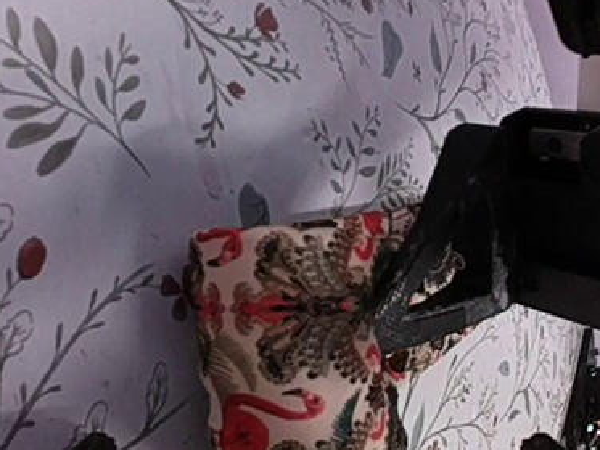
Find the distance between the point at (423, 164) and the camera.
244 mm
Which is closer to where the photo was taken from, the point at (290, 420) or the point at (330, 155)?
the point at (290, 420)
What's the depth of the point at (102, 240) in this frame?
107 mm
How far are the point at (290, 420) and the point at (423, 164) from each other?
170 mm
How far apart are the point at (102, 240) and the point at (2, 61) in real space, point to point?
41 mm
